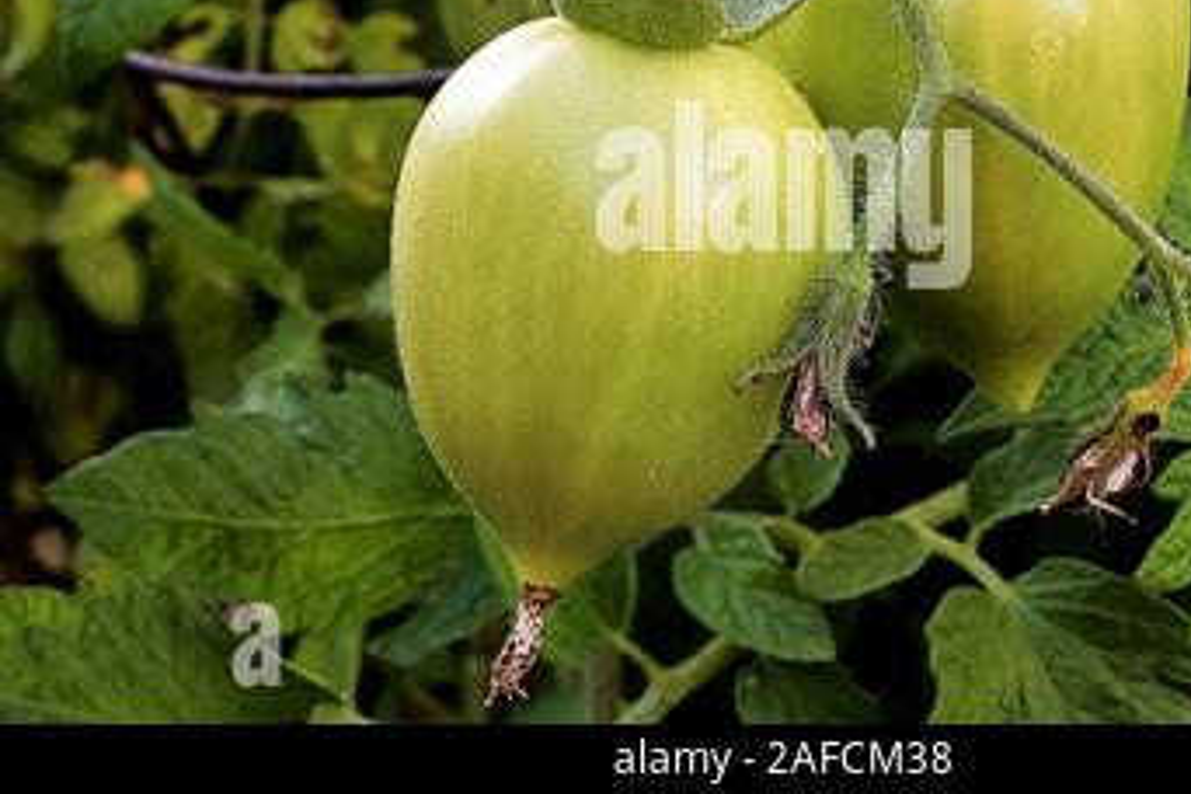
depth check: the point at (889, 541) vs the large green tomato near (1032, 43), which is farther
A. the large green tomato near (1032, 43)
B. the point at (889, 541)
B

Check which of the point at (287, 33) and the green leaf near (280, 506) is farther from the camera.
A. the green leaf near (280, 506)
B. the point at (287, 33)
B

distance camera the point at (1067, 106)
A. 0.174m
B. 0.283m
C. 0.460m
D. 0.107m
C

